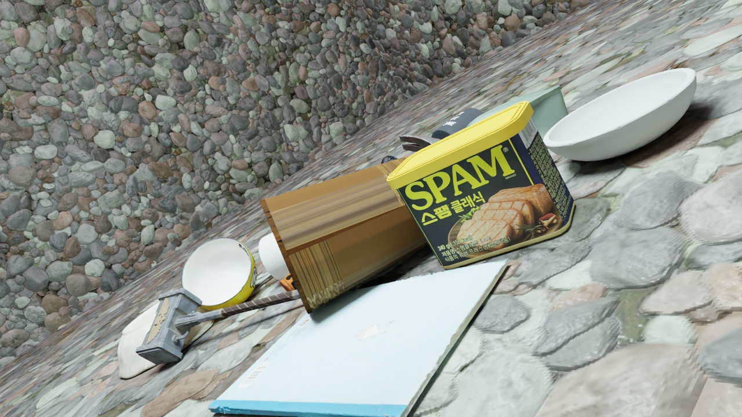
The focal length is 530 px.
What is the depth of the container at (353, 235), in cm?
58.2
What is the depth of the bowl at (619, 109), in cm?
53.9
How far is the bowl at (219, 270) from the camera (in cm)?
85.0
